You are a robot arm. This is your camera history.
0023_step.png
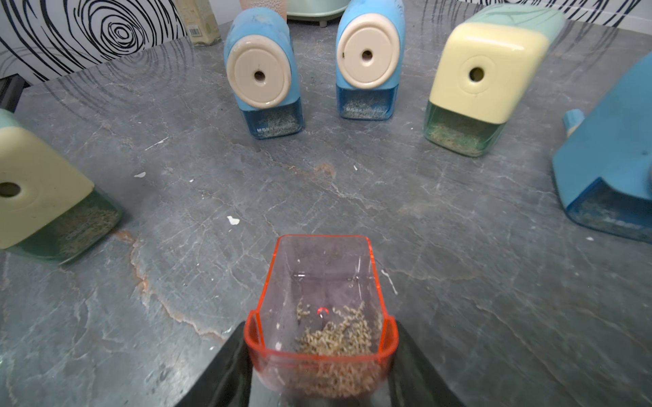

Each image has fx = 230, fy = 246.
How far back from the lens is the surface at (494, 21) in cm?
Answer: The depth is 14.1 cm.
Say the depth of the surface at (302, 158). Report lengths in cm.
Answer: About 20.4 cm from the camera.
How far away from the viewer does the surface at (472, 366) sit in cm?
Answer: I'd say 10.7 cm.
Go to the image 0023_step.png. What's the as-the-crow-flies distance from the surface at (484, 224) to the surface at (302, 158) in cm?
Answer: Looks like 14.5 cm.
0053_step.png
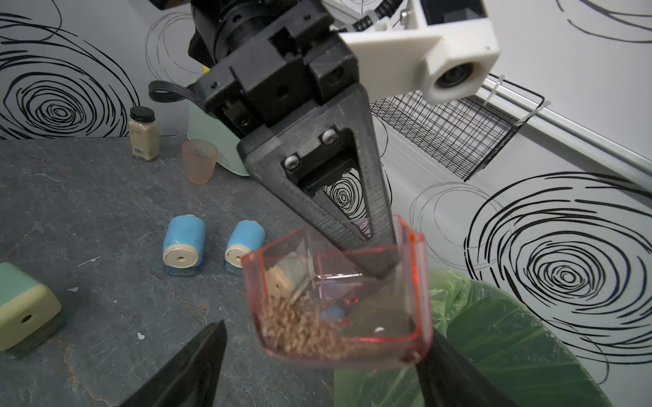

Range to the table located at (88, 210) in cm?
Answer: It's about 40.7 cm away.
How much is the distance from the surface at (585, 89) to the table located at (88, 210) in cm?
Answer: Roughly 84.5 cm in a straight line.
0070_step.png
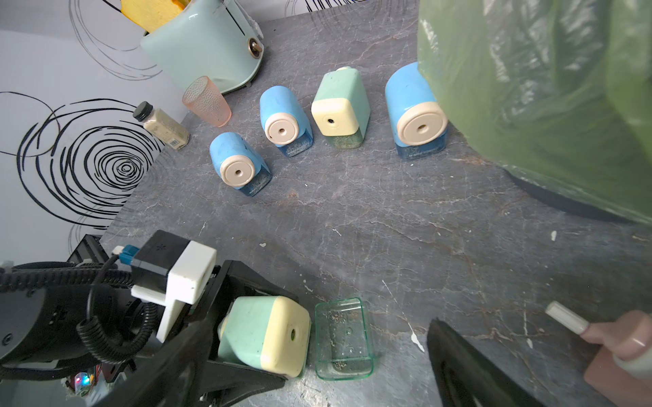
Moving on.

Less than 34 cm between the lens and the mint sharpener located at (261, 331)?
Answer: yes
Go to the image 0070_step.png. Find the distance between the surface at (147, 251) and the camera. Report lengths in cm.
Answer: I'd say 15.7 cm.
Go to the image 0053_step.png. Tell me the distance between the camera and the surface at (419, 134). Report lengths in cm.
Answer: Roughly 52.2 cm.
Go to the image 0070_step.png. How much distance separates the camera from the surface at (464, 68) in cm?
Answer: 11.9 cm or so.
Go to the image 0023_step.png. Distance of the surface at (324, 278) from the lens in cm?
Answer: 13.5 cm, roughly.
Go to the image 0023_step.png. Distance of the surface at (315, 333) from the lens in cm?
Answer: Maybe 11.7 cm.
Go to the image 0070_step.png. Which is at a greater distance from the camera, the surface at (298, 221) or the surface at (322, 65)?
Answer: The farther one is the surface at (322, 65).
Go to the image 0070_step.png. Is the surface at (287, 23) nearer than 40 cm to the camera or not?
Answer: no
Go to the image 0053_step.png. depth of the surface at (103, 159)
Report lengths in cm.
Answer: 49.6 cm or so.
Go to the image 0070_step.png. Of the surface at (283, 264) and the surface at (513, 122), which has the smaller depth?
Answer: That would be the surface at (513, 122).
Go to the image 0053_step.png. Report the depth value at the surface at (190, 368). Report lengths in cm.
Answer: Close to 7.1 cm.
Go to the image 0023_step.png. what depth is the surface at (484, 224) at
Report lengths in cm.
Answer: Looks like 14.8 cm.
